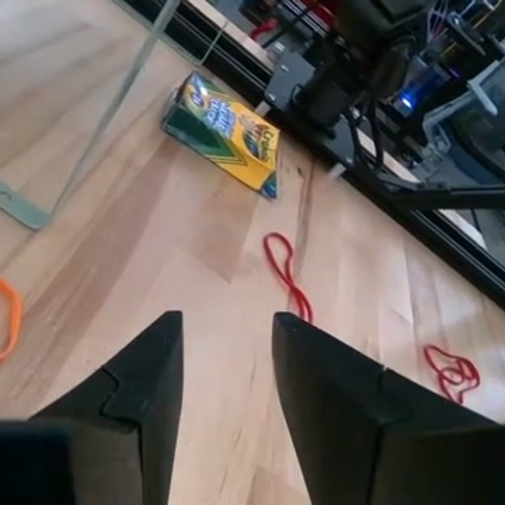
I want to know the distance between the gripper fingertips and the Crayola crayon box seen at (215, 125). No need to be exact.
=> 296 mm.
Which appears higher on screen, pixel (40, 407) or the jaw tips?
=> The jaw tips.
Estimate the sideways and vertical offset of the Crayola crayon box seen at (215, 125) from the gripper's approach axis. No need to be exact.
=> 11 mm right, 29 mm up.
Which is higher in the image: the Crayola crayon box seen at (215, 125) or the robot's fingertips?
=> The Crayola crayon box seen at (215, 125).
